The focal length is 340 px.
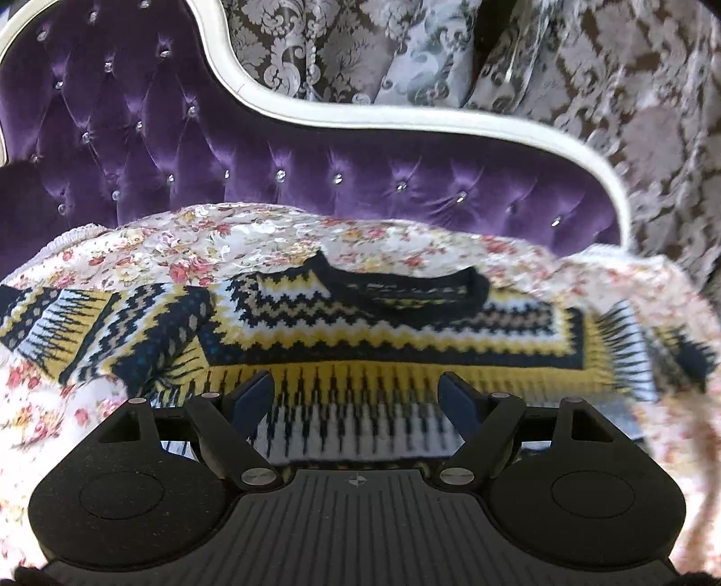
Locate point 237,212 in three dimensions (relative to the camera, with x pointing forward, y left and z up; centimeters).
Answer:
(43.1, 16.3, 12.2)

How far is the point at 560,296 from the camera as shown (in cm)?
37.1

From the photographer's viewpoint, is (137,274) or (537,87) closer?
(137,274)

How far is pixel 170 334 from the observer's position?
20.9 cm

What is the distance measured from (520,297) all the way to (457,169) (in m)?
0.23

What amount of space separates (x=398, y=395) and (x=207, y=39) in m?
0.57

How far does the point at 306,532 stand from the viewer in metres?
0.05

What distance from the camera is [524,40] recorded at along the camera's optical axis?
0.29 meters

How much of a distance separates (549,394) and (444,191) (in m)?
0.34

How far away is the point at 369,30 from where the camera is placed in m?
0.37

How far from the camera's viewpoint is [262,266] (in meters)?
0.35

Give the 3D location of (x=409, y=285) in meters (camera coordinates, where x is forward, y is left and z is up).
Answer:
(0.338, -0.054, 0.017)

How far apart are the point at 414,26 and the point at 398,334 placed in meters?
0.42

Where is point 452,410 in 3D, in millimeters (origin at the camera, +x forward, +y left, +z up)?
(119, -37, -41)

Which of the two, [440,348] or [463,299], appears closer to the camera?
[440,348]

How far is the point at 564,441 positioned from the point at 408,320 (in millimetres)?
225

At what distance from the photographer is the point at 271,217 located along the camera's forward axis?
1.425 feet

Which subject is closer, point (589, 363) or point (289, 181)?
point (589, 363)

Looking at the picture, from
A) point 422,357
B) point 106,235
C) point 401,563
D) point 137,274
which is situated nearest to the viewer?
point 401,563

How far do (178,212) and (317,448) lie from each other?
1.325 ft

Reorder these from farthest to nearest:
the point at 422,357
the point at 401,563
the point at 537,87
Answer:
the point at 537,87 → the point at 422,357 → the point at 401,563

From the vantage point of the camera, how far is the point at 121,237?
14.24 inches

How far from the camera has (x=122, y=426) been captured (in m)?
0.07
